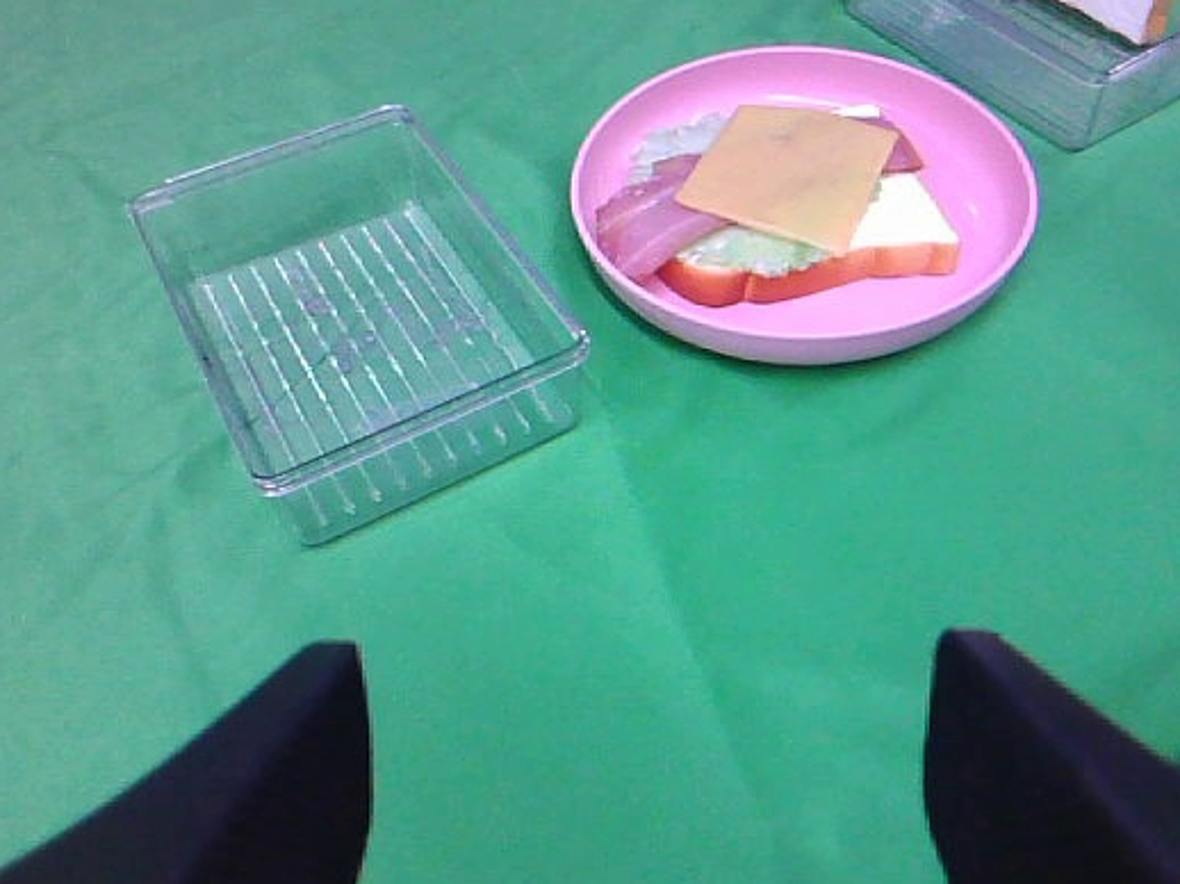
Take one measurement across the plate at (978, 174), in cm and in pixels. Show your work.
Real size: about 20.7 cm
Opposite edges: (572, 205), (1037, 205)
Apparent size = 1037 - 572 = 465 px
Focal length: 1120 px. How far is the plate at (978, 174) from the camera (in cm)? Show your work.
Distance = focal length * real size / apparent size = 1120 * 20.7 / 465 = 49.9 cm
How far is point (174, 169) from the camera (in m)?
0.584
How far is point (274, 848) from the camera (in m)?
0.092
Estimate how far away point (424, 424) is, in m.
0.409
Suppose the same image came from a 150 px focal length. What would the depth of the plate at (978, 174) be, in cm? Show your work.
Distance = focal length * real size / apparent size = 150 * 20.7 / 465 = 6.7 cm
